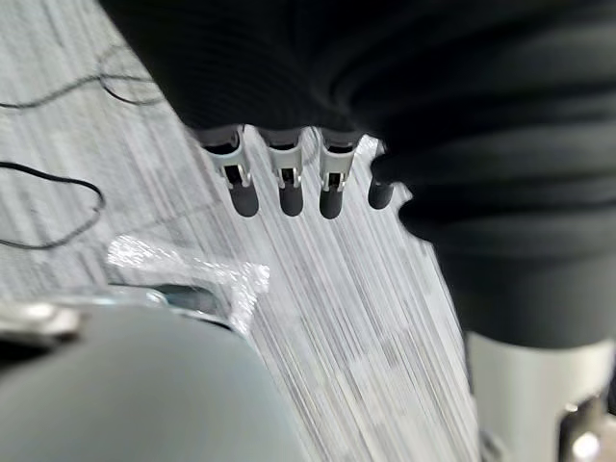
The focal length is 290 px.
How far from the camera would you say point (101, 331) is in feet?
0.429

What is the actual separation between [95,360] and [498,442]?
5.57 inches

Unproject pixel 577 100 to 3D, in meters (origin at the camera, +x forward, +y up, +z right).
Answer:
(0.044, 0.021, 0.040)

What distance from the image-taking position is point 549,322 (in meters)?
0.054

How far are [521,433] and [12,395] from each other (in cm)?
14.1

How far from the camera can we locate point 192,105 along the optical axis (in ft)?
0.263

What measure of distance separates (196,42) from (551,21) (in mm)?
62

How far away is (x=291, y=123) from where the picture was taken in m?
0.082

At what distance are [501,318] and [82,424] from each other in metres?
0.132

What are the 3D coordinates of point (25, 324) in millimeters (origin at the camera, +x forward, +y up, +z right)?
(109, -32, -110)

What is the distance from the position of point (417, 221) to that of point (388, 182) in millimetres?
11

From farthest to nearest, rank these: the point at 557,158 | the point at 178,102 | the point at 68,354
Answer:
1. the point at 68,354
2. the point at 178,102
3. the point at 557,158

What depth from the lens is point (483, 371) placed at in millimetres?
66

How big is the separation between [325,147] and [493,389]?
0.349 ft

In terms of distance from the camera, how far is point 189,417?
0.137 m

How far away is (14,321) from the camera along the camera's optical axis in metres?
0.110

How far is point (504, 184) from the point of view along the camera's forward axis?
0.167ft

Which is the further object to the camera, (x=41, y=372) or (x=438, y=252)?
(x=41, y=372)

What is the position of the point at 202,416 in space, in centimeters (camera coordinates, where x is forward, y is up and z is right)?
(14.9, -9.0, -5.8)

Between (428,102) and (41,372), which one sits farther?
(41,372)

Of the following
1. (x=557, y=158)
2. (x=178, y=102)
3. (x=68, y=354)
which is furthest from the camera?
(x=68, y=354)

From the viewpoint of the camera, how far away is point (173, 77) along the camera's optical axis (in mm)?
72

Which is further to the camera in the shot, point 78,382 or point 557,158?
point 78,382
